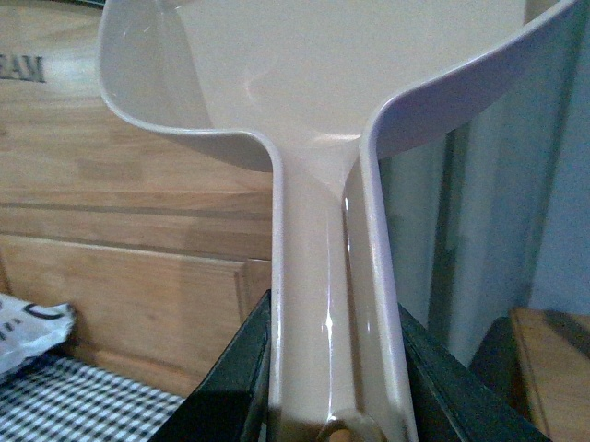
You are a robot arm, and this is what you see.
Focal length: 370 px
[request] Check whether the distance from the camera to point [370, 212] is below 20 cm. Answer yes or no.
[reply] yes
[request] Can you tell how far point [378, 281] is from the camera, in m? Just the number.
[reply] 0.080
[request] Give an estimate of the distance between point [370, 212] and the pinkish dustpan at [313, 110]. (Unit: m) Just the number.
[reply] 0.114
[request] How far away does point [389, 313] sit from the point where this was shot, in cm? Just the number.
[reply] 7.7
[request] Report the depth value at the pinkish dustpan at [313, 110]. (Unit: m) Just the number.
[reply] 0.187
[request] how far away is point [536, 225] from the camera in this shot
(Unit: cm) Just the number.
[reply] 65.1
